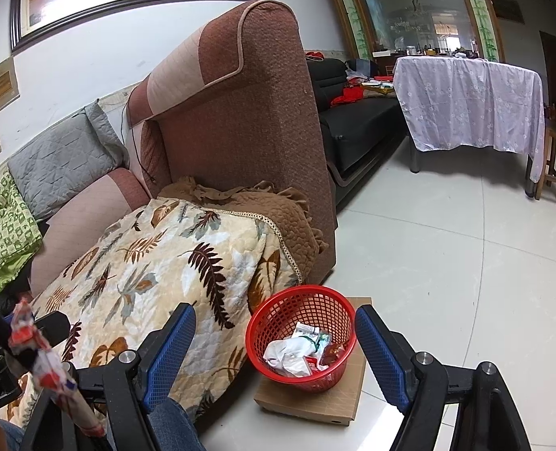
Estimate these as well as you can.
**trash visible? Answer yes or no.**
Yes

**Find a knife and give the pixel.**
There isn't a knife in this view.

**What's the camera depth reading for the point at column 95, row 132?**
868 mm

